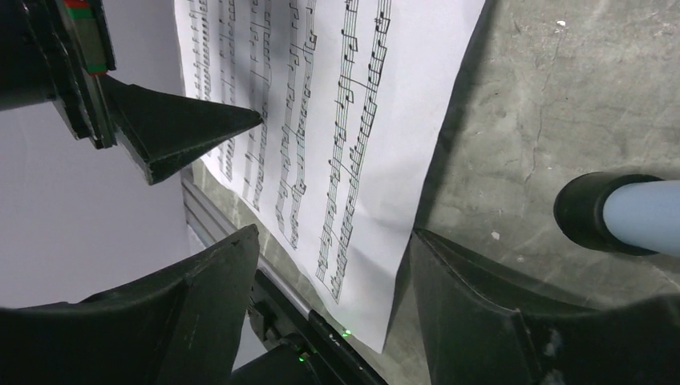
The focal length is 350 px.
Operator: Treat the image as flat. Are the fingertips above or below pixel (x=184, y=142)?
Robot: below
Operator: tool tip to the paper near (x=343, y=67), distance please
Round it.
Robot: 8 cm
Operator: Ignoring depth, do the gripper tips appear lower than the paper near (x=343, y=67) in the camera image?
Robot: yes
